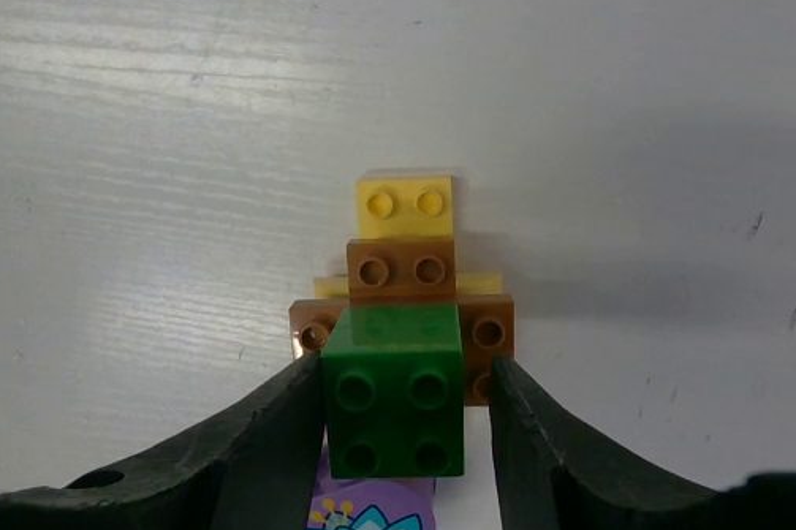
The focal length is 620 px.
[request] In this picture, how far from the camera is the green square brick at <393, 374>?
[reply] about 140 mm
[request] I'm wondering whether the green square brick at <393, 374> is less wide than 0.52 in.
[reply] no
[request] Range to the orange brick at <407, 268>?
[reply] about 188 mm
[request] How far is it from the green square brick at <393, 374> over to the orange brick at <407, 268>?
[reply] about 55 mm
